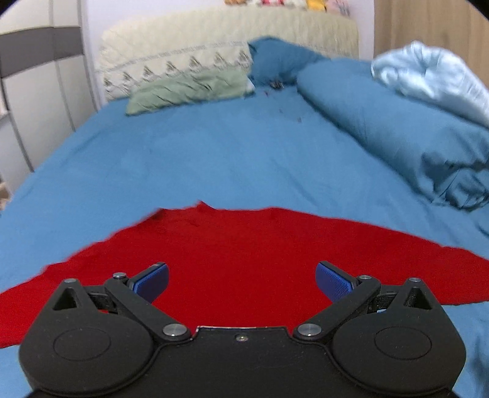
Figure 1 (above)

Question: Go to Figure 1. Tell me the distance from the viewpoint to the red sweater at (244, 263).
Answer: 325 millimetres

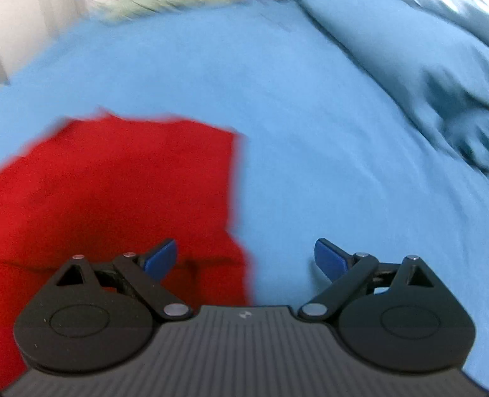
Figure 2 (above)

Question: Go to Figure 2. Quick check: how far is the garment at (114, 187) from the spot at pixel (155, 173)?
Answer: 48 millimetres

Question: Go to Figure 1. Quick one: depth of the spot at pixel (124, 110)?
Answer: 1023 millimetres

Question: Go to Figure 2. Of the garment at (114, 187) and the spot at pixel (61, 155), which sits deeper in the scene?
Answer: The spot at pixel (61, 155)

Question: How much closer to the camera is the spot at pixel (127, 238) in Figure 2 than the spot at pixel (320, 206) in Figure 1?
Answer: 228 millimetres

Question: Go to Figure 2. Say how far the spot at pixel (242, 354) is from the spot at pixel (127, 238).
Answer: 178 millimetres

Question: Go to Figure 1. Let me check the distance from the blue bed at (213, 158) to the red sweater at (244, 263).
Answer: 332 millimetres

